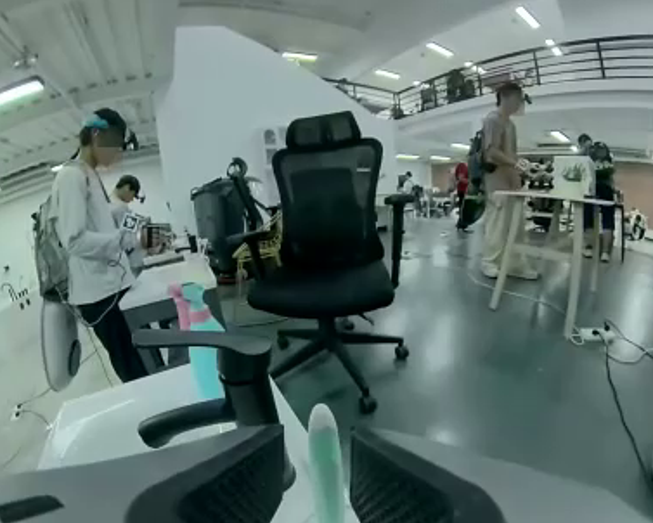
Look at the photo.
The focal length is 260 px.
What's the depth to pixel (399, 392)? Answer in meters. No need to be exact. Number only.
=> 1.0
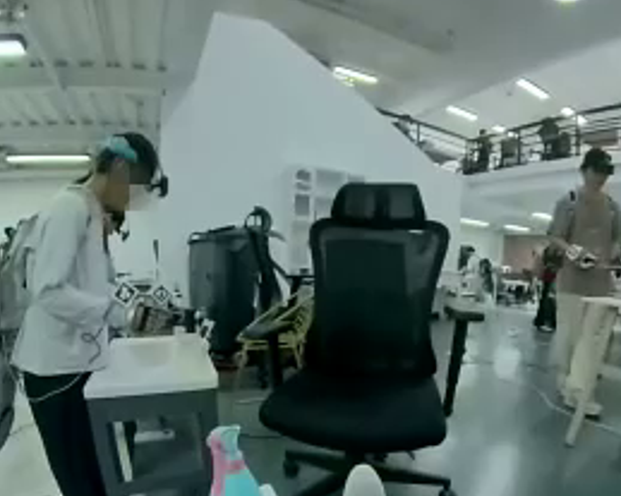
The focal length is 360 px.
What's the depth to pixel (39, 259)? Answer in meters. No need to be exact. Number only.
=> 1.0
